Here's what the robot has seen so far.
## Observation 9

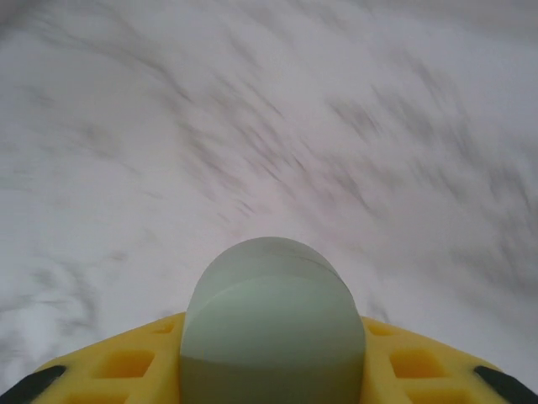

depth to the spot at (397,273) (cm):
27.9
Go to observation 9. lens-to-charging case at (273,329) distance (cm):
7.6
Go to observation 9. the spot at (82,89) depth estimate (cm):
45.8
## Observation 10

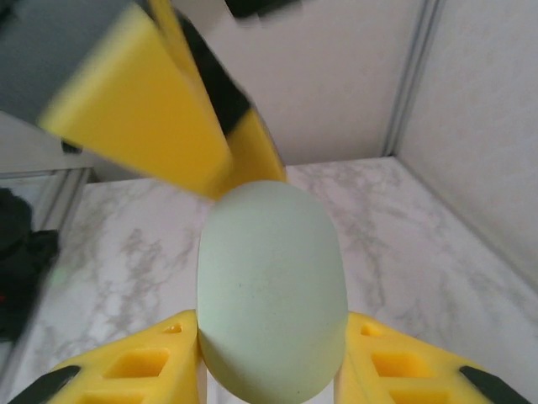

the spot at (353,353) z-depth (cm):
6.9
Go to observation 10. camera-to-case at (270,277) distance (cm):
8.6
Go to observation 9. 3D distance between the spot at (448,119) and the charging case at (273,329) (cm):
33.5
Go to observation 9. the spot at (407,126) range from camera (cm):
33.9
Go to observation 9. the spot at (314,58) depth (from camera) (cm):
40.4
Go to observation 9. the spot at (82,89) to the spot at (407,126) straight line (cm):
42.7
